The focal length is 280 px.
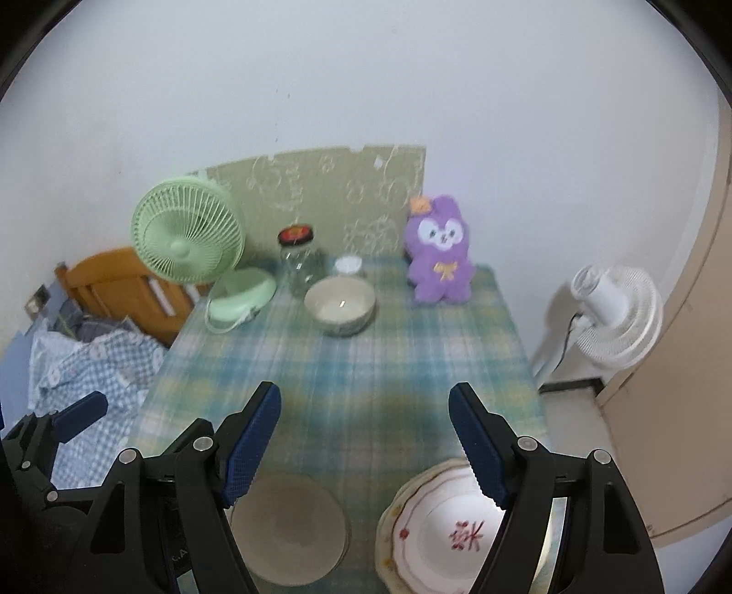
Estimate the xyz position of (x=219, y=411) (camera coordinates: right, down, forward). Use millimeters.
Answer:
(-234, 160, 394)

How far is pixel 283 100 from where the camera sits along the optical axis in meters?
0.414

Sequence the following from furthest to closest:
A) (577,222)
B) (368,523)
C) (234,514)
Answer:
(577,222)
(368,523)
(234,514)

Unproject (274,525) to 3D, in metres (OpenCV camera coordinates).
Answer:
(-0.095, 0.226, 0.226)

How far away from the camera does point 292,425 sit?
0.380 metres

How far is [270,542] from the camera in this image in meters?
0.214

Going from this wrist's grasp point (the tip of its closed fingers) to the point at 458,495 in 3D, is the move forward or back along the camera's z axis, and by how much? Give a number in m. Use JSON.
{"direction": "forward", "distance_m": 0.137}

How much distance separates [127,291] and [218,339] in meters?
0.603

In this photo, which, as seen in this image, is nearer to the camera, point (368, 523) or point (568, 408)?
point (368, 523)

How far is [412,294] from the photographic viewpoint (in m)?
0.574

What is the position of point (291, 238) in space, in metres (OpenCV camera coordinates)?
(-0.134, -0.139, 0.499)

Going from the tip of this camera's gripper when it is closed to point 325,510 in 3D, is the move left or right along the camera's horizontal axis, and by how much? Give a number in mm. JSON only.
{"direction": "left", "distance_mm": 39}

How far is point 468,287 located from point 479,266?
0.136 meters

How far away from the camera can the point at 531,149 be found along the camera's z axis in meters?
0.442

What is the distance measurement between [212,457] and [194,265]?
435 mm

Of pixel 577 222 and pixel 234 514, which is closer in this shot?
pixel 234 514

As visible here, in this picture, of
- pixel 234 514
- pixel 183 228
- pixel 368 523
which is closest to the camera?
pixel 234 514

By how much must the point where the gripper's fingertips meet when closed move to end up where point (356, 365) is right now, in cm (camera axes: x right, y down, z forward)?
(-1.3, 4.9, 32.5)

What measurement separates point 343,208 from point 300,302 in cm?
22.3

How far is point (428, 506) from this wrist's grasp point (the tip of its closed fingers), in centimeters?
23.0

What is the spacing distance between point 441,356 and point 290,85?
22.67 inches

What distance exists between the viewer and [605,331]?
0.507 metres

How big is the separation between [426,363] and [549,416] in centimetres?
100.6

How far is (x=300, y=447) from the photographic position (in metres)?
0.355

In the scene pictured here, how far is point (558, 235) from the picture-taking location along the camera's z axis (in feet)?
1.876

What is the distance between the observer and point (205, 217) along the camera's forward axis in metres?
0.358
